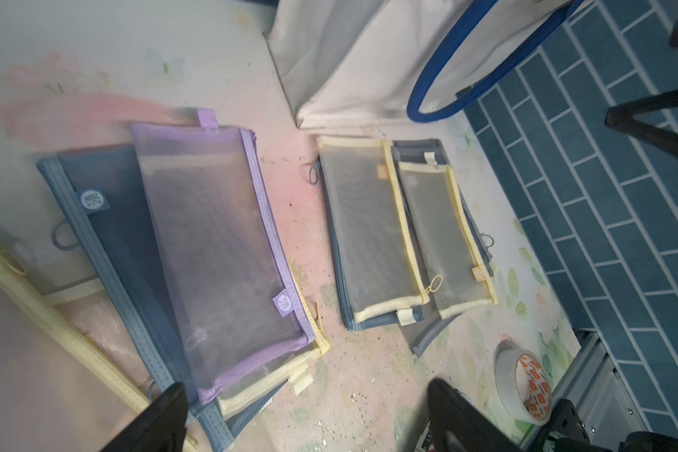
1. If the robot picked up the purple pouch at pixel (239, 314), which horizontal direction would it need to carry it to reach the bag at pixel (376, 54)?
Right.
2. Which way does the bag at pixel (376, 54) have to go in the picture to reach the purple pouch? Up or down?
Down.
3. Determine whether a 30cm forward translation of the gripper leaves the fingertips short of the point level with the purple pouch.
Nope.
